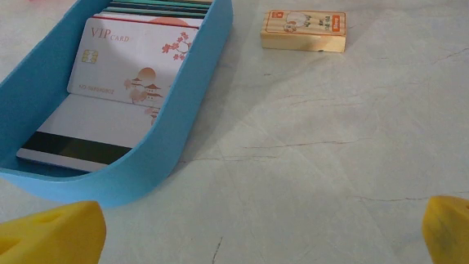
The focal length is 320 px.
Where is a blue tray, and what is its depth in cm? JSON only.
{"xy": [192, 111], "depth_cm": 19.3}
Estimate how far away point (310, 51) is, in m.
0.238
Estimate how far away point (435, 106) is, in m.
0.198
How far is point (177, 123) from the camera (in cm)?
17.4
